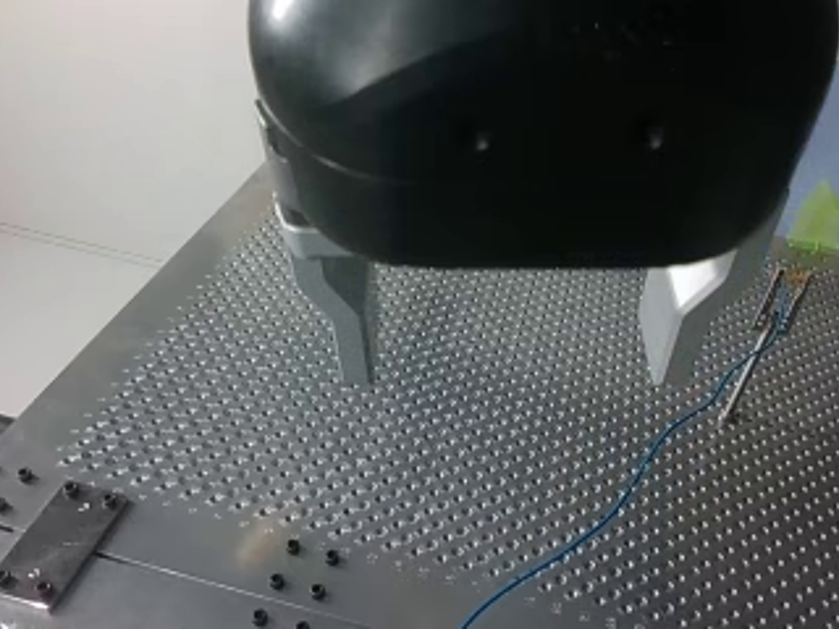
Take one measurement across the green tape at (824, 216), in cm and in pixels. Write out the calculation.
Actual size ≈ 7.7 cm
Edges: (811, 247), (835, 192)
Size in the image = √((835 − 811)² + (247 − 192)²) = 60 px
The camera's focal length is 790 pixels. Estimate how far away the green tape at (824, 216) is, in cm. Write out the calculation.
Depth = focal length × actual size ÷ size in the image = 790 × 7.7 ÷ 60 = 101.4 cm
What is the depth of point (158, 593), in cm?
54.8
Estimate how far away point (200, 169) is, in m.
1.76
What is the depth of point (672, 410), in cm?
76.9
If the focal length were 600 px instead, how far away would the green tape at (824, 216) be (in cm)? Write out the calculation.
Depth = focal length × actual size ÷ size in the image = 600 × 7.7 ÷ 60 = 77.0 cm
